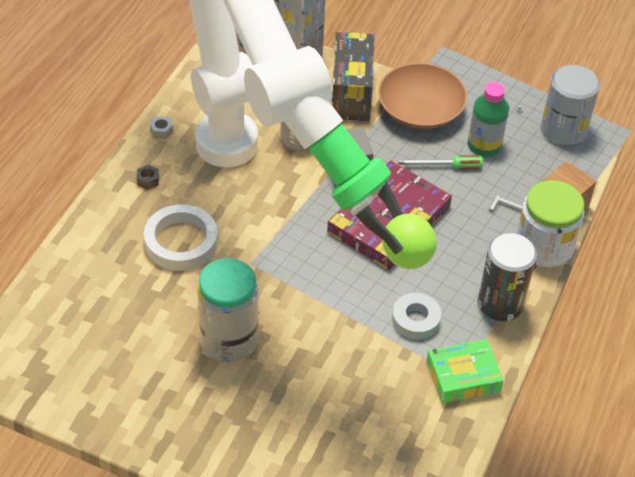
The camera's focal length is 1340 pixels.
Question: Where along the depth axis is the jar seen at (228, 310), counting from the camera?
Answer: Approx. 1.72m.

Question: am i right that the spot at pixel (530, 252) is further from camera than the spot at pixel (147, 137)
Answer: No.

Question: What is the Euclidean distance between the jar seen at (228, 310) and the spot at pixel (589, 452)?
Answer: Approx. 1.33m.

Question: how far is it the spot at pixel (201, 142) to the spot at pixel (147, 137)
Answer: Approx. 0.10m.

